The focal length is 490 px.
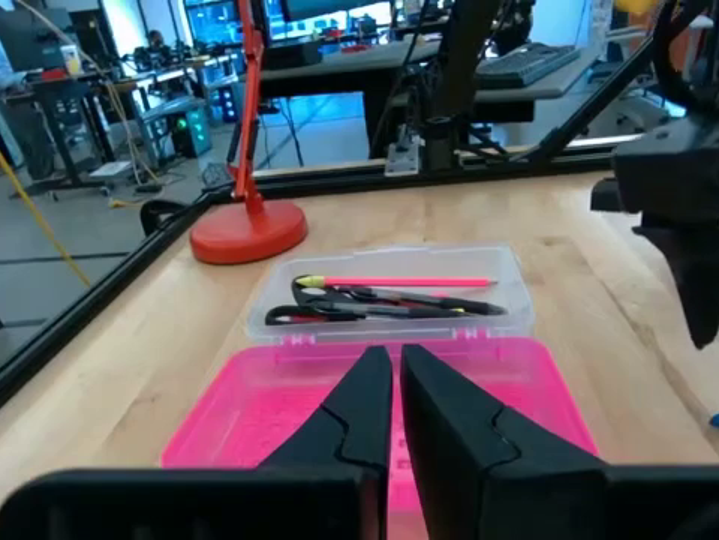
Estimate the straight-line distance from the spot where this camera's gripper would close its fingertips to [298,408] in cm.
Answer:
23.8

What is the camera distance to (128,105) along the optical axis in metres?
4.36

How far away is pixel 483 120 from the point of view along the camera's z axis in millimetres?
1020

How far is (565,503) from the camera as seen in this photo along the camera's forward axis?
0.04 meters

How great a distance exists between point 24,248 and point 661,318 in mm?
3894

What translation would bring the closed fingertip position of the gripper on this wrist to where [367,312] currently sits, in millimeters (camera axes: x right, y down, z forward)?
(0, 15, 289)

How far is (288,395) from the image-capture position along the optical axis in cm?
34.4

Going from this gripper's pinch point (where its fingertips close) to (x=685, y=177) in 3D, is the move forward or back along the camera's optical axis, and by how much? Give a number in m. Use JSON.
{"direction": "forward", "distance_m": 0.107}

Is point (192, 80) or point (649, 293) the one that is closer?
point (649, 293)

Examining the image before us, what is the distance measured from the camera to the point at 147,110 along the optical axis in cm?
454.6

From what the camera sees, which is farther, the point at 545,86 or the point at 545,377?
the point at 545,86

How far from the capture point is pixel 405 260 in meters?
0.46

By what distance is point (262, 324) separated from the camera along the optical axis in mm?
396

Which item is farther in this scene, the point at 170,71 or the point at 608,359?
the point at 170,71

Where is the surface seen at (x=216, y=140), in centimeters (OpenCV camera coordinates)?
(-147.4, -133.2, 495.3)

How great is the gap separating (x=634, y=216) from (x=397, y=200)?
29.4 centimetres

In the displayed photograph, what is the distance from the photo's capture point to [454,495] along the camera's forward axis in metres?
0.07

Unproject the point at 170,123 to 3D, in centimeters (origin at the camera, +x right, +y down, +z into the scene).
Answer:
(-186.9, -143.9, 472.3)

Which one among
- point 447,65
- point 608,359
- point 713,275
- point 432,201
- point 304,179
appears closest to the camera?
point 713,275

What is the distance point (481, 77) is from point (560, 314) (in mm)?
768

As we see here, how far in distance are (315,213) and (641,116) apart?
358.2 cm

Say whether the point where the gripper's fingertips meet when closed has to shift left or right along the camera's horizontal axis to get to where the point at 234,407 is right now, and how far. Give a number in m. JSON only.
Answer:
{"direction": "left", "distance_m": 0.093}

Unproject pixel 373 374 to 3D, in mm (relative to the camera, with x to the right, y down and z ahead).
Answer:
(3, 19, 88)

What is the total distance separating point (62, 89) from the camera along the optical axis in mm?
3820

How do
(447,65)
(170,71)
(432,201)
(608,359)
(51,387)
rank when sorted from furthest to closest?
(170,71)
(432,201)
(447,65)
(51,387)
(608,359)

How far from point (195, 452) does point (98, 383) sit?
16.2 centimetres

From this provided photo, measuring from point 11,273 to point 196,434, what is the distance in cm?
335.1
